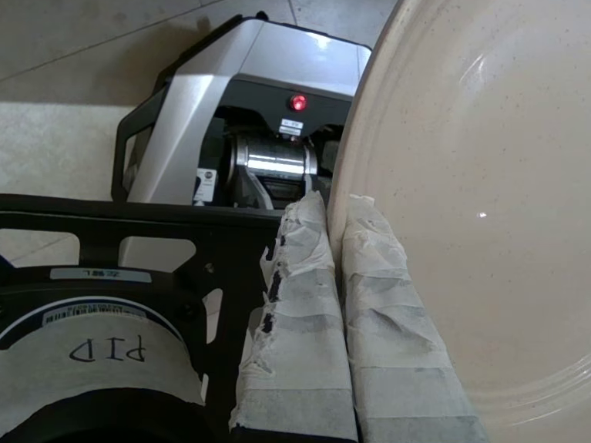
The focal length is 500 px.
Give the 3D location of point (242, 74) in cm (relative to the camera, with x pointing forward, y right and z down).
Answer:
(85.3, -9.0, -24.7)

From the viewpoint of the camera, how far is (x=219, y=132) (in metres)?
0.910

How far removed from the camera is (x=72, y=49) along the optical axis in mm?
979

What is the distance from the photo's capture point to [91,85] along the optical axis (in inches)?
39.75

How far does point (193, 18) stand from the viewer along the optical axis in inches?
40.85

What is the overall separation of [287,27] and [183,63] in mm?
185

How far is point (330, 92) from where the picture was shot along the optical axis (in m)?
0.915

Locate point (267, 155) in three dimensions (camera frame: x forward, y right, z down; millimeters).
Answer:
(951, -53, -124)

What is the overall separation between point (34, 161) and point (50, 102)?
12.4 centimetres

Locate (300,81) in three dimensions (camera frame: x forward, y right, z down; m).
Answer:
(0.890, 0.009, -0.245)

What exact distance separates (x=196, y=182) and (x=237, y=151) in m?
0.096

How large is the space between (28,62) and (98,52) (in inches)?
5.08

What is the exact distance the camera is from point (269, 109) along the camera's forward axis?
2.931ft

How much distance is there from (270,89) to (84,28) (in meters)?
0.403

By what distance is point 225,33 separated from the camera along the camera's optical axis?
841mm

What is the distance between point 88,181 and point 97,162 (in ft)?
0.147

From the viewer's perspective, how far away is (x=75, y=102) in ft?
3.312

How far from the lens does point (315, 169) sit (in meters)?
0.986

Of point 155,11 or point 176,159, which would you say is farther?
point 155,11
